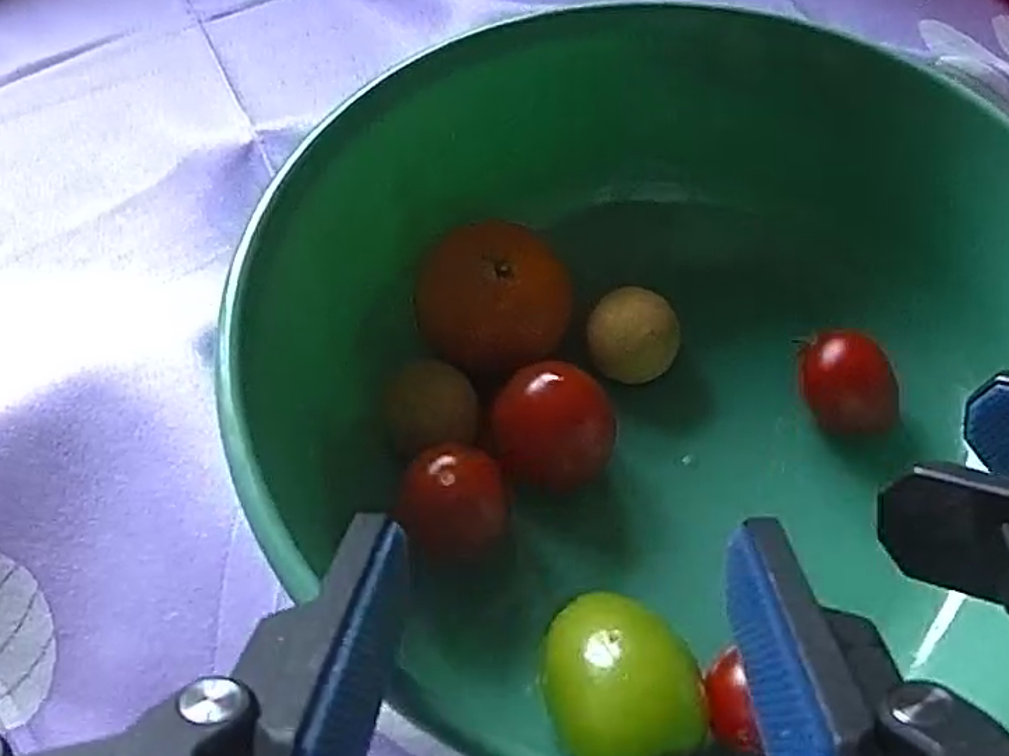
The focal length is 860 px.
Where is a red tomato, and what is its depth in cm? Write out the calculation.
Position in the image: (547, 416)
Opposite edges: (525, 370), (581, 483)
Span in pixels = √((581 - 525)² + (483 - 370)²) = 126 px
Real span ≈ 3.0 cm
Depth = focal length · real span / span in pixels = 860 · 3.0 / 126 = 20.5 cm
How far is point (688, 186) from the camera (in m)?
0.26
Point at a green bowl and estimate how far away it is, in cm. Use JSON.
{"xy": [787, 177], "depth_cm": 24.9}
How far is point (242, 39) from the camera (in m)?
0.33
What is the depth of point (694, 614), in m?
0.20
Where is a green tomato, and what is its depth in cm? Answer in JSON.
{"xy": [625, 693], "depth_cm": 15.7}
